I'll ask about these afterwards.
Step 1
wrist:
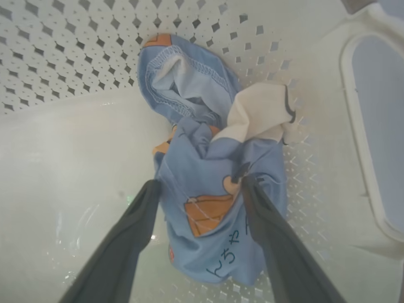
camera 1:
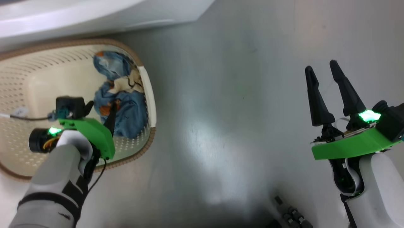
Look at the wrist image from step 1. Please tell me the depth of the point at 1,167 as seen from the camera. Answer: about 7.0 inches
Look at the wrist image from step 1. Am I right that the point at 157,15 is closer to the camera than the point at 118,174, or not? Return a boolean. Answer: true
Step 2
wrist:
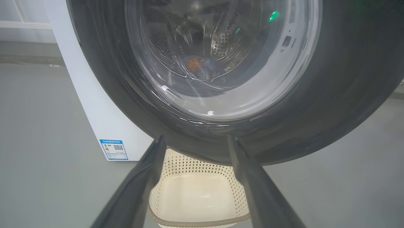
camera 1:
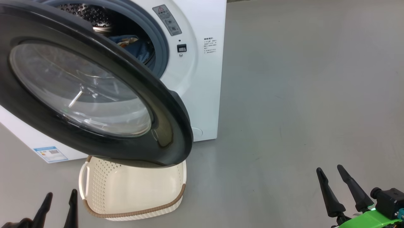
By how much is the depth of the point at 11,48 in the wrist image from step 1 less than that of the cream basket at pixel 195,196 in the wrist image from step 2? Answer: 14.8 inches
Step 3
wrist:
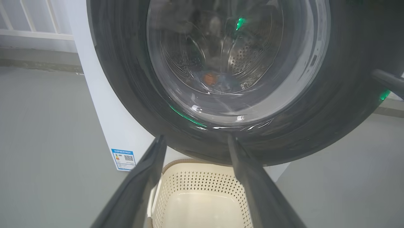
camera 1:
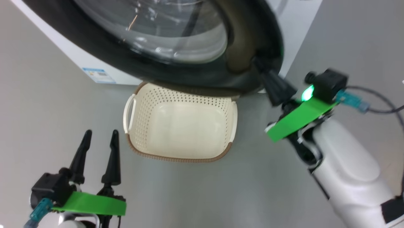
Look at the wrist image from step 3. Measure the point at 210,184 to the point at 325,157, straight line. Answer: about 23.0 inches
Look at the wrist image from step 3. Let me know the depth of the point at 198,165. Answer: about 17.6 inches
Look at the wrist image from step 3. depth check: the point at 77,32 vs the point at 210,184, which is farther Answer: the point at 210,184
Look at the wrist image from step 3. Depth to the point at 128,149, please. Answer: about 17.4 inches
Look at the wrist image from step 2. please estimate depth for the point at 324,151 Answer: about 27.3 inches
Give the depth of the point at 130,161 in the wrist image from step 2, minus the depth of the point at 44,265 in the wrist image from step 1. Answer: 13.5 inches
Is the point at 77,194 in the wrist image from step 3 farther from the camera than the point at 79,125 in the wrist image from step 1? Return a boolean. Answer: true
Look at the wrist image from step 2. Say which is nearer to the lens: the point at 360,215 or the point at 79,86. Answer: the point at 79,86
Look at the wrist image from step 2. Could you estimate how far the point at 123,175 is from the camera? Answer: about 19.1 inches
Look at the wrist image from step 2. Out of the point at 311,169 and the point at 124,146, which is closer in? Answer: the point at 124,146
